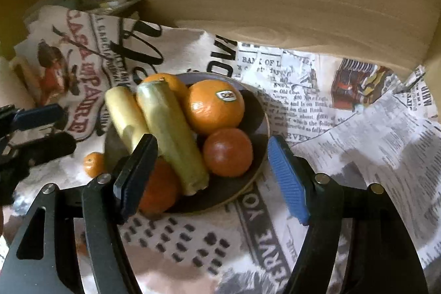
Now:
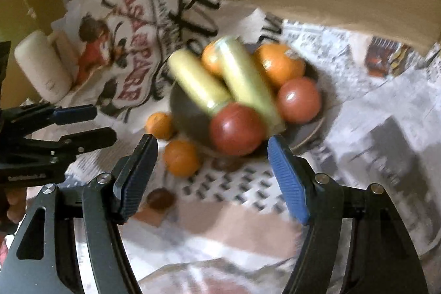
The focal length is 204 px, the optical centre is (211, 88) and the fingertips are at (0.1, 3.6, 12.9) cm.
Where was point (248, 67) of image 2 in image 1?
[167, 116]
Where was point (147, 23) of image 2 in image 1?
[93, 52]
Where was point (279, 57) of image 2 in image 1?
[210, 99]
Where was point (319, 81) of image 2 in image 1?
[270, 116]
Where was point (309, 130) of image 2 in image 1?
[239, 184]
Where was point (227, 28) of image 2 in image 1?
[173, 55]
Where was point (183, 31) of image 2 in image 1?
[126, 60]
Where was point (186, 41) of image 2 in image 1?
[131, 69]
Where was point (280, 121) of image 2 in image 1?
[203, 176]
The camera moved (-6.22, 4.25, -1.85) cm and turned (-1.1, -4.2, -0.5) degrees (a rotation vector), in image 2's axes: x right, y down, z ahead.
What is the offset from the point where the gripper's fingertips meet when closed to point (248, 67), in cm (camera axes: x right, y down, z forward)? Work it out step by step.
In image 1: (167, 116)
Lens distortion: small
Corrected for the turn = (167, 116) rotated by (1.1, 4.2, 0.5) degrees = (182, 111)
Parallax in x = 182 - 248 = -66 px
Pixels from centre = 182 - 211 = -29 px
Depth = (focal length * move right - pixels from centre * move ahead) / parallax = (204 * (-6.22) - (-29) * (-1.85)) / (-66) = (-1268.88 - 53.65) / (-66) = -1322.53 / (-66) = 20.0 cm
Right of the camera = (x - centre x) * depth / focal length = (248 - 211) * 20.0 / 204 = 3.6 cm
Down from the camera = (y - centre y) * depth / focal length = (67 - 88) * 20.0 / 204 = -2.1 cm
From the fingertips = (right, down, depth) - fingertips = (3.6, -2.1, 20.0) - (0.1, 3.6, 12.9) = (3.5, -5.7, 7.1) cm
If I closed now, would that point be between the fingertips? no
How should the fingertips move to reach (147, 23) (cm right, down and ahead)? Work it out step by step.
In image 1: (93, 52)
Lens distortion: too large to triangulate
Estimated depth ≈ 31.3 cm
Right of the camera ≈ -10.6 cm
Down from the camera ≈ -10.7 cm
From the fingertips = (right, down, depth) - fingertips = (-10.6, -10.7, 31.3) - (0.1, 3.6, 12.9) = (-10.7, -14.3, 18.4) cm
If I closed now, would that point be between the fingertips? no
